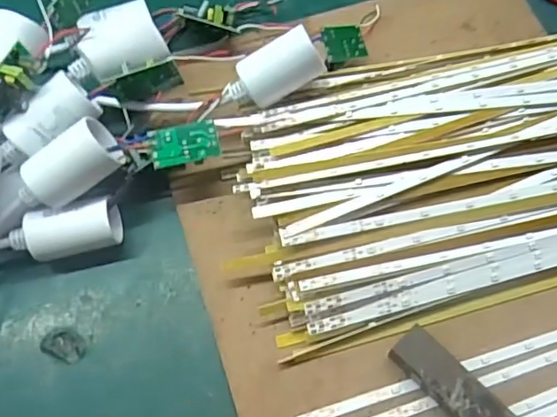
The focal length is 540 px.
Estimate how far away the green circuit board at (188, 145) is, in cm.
28.9
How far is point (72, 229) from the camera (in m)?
0.28
